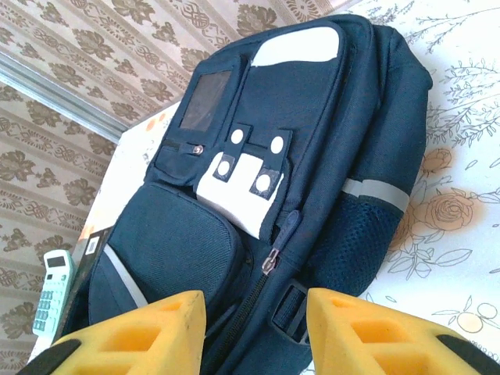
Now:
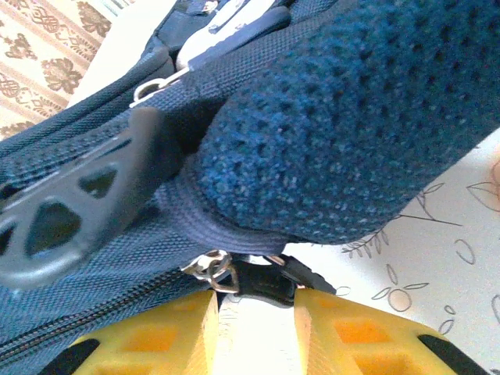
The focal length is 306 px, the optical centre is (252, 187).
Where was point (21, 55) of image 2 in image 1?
[48, 183]
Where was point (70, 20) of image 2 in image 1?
[83, 149]
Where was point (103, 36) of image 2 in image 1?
[109, 154]
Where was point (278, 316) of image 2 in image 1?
hidden
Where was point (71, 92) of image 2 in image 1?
[88, 204]
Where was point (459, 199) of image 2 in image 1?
hidden
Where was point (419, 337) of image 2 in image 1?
on the gripper
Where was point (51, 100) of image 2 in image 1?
[73, 213]
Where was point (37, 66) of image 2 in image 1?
[60, 189]
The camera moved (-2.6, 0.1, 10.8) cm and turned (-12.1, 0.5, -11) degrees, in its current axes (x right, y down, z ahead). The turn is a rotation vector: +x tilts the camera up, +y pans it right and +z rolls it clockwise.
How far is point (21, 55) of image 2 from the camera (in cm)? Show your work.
Match in image 1: (48, 183)
Lens distortion: small
Corrected for the turn = (48, 183) rotated by (12.1, -0.5, 11) degrees = (47, 76)
Parallax in x = 47 - 21 = 26 px
Pixels from centre = 47 - 252 = -205 px
Depth = (focal length * move right - pixels from centre * move ahead) / parallax = (306 * (-2.6) - (-205) * 10.8) / 26 = (-795.6 - (-2214)) / 26 = 1418.4 / 26 = 54.6 cm
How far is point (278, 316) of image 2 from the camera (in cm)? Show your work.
Match in image 1: hidden, so can't triangulate
Depth ≈ 16.2 cm
